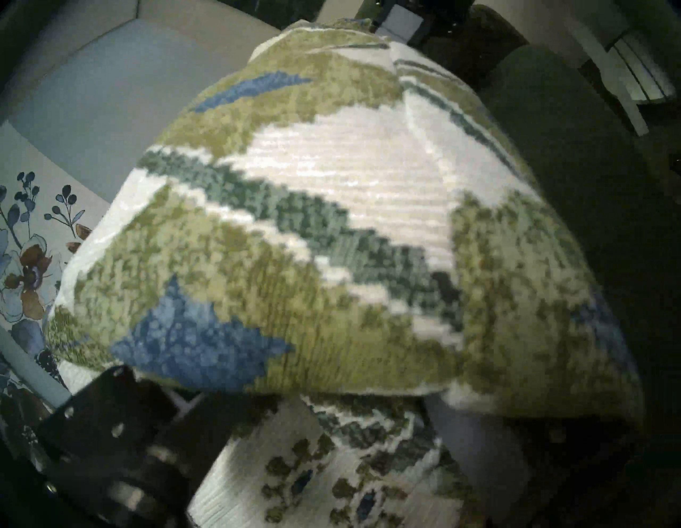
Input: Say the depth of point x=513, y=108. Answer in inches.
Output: 10.7 in
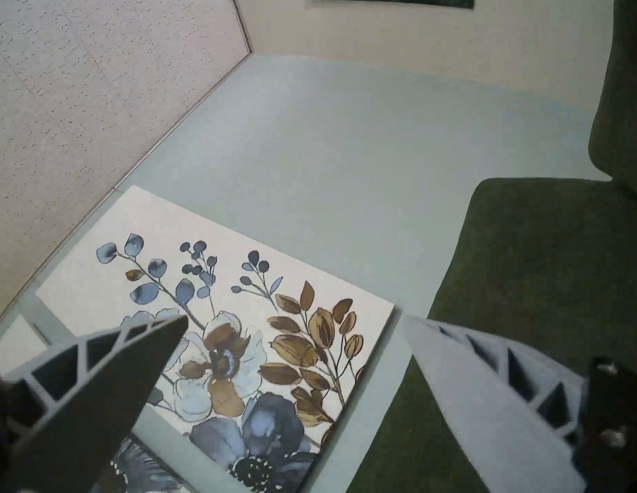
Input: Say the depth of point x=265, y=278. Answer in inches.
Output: 42.2 in
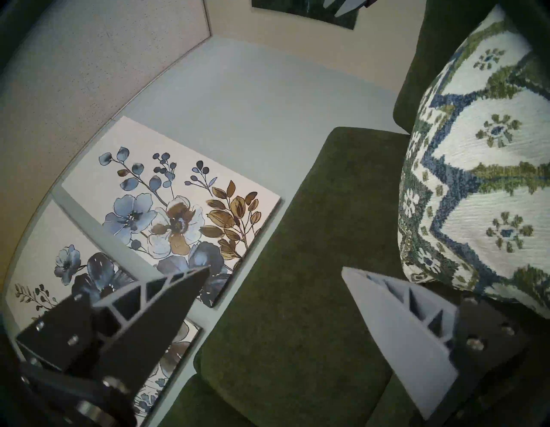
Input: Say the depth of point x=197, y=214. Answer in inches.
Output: 39.8 in
